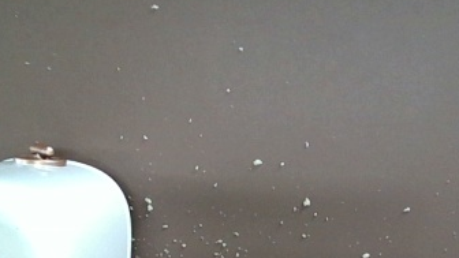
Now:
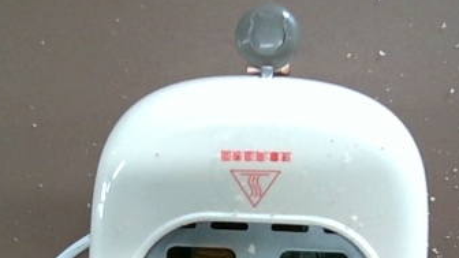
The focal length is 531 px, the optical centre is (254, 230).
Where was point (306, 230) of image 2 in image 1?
out of view
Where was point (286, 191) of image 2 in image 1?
out of view
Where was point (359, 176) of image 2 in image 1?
[6, 243]
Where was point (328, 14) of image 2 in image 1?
[107, 107]
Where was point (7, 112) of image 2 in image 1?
out of view
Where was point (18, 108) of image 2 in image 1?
out of view
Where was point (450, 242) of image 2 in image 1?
out of view
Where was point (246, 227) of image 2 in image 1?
out of view
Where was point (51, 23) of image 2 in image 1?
out of view
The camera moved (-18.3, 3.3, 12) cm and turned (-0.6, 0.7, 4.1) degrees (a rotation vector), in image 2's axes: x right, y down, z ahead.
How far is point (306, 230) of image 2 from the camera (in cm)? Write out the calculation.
In image 1: out of view, so can't triangulate
Estimated depth ≈ 19.1 cm
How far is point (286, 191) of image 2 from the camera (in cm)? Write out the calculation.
In image 1: out of view, so can't triangulate
Estimated depth ≈ 18.4 cm
